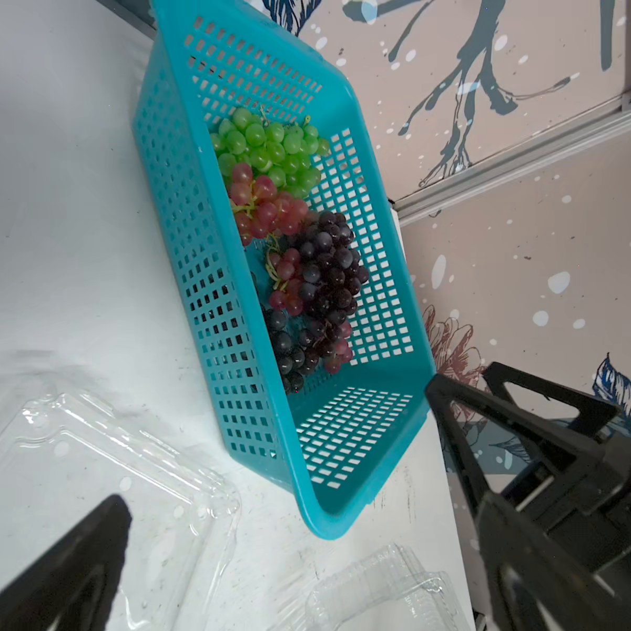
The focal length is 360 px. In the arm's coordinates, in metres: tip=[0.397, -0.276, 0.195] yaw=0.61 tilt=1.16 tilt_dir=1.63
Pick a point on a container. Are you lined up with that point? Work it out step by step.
Container: pixel (51, 454)
Spot straight below the gripper: (55, 495)
Error right in the picture ≈ -0.007 m
Error up in the picture ≈ 0.020 m
Picture right, in the arm's axes = (cos(yaw), sin(yaw)) = (cos(0.61), sin(0.61)) = (0.820, 0.573)
Picture up, in the arm's axes = (-sin(yaw), cos(yaw)) = (-0.573, 0.820)
Move = error right · picture right + error up · picture up = -0.007 · (0.820, 0.573) + 0.020 · (-0.573, 0.820) = (-0.017, 0.012) m
New position = tip + move = (0.397, -0.276) + (-0.017, 0.012) = (0.380, -0.264) m
Distance to move = √((-0.017)² + 0.012²) = 0.021 m
Lined up (within 0.02 m)? 0.021 ≥ 0.02, so no
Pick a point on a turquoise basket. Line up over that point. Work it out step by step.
Turquoise basket: pixel (325, 439)
Spot straight below the gripper: (55, 495)
Error right in the picture ≈ 0.183 m
Error up in the picture ≈ 0.038 m
Picture right, in the arm's axes = (cos(yaw), sin(yaw)) = (cos(0.61), sin(0.61)) = (0.820, 0.573)
Picture up, in the arm's axes = (-sin(yaw), cos(yaw)) = (-0.573, 0.820)
Move = error right · picture right + error up · picture up = 0.183 · (0.820, 0.573) + 0.038 · (-0.573, 0.820) = (0.128, 0.136) m
New position = tip + move = (0.397, -0.276) + (0.128, 0.136) = (0.525, -0.140) m
Distance to move = √(0.128² + 0.136²) = 0.187 m
Lined up before moving (within 0.02 m)? 0.187 ≥ 0.02, so no
